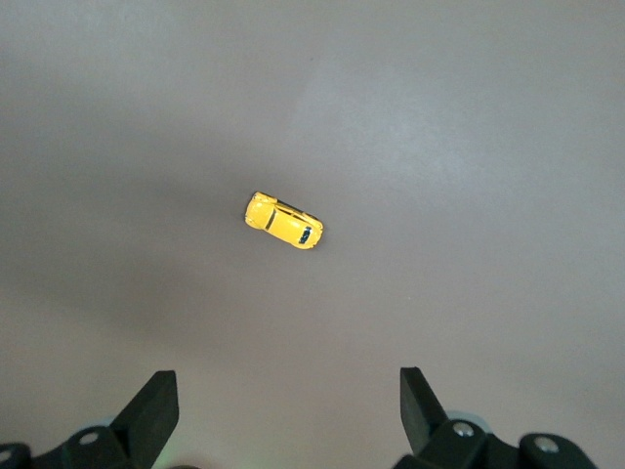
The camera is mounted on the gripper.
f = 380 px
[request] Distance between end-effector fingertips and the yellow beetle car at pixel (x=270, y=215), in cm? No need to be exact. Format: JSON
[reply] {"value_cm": 34}
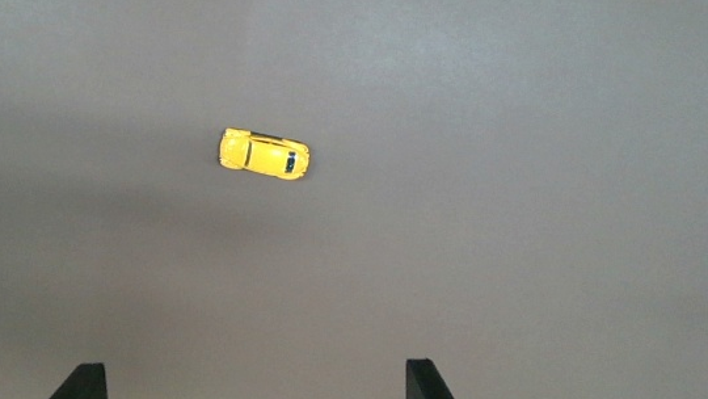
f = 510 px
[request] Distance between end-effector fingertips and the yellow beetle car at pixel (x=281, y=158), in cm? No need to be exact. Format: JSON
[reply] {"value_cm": 43}
